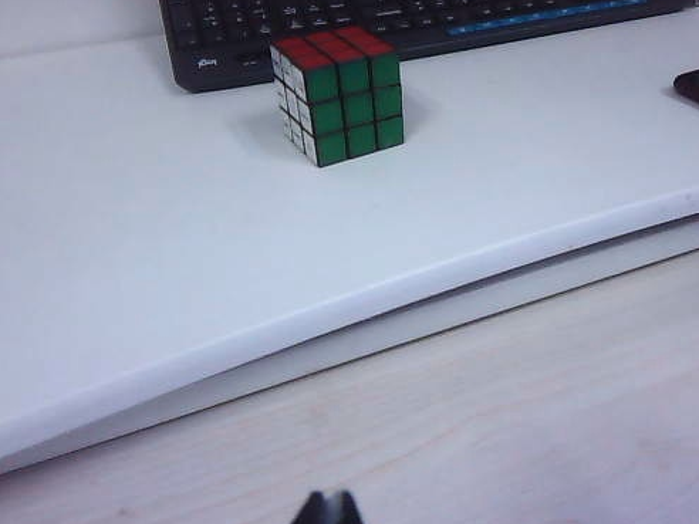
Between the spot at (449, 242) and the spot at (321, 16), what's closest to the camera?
spot at (449, 242)
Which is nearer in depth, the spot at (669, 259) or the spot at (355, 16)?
spot at (669, 259)
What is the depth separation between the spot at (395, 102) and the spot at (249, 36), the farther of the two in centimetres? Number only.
12.6
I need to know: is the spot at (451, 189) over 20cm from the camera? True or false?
True
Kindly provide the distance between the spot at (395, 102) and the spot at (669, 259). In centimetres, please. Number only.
18.2
